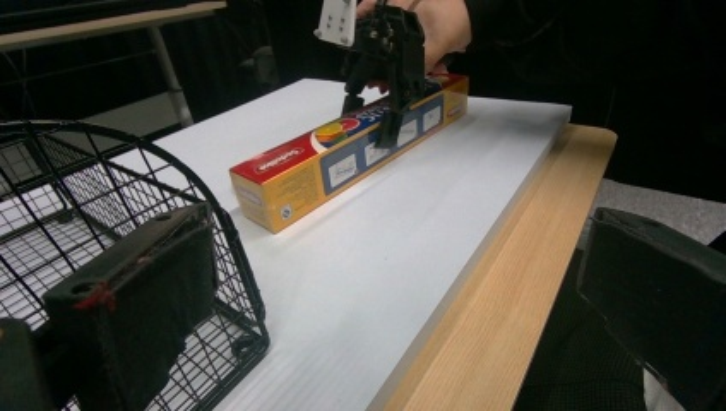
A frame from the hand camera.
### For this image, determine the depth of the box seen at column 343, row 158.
14.4 inches

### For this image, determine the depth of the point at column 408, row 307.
9.9 inches

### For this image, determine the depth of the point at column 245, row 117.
24.2 inches

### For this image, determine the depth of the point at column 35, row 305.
11.2 inches

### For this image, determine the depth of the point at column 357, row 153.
15.0 inches

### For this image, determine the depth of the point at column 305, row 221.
13.6 inches

